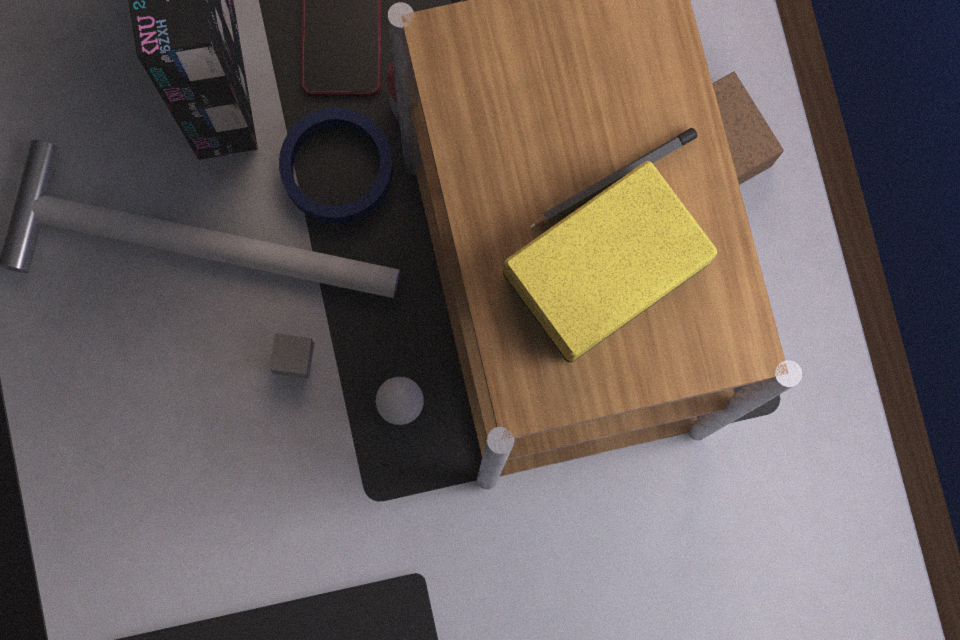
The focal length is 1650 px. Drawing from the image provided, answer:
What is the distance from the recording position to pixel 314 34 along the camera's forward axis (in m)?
1.44

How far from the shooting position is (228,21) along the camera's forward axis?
1.34 m

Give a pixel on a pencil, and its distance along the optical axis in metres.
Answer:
(615, 177), 1.030 metres

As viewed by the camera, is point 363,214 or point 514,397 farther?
point 363,214

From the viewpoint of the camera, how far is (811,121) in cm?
207.3

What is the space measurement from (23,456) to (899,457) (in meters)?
1.09

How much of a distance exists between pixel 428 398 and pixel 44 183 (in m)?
0.37

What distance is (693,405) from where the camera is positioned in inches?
47.26

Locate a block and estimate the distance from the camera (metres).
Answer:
(292, 356), 1.369 metres

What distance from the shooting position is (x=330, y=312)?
1406 mm

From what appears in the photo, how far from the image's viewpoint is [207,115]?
1.31m

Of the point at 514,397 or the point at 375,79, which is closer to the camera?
the point at 514,397

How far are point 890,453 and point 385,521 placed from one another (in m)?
0.43

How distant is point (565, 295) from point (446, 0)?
1.768 ft

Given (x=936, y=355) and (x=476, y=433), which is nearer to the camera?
(x=476, y=433)

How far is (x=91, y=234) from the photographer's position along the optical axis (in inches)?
55.07

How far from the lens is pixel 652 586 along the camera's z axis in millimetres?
1374

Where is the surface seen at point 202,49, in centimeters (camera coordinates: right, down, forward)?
(-19.4, -18.9, 115.5)

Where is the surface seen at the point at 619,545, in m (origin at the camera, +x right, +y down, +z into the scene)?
(0.116, 0.188, 1.379)
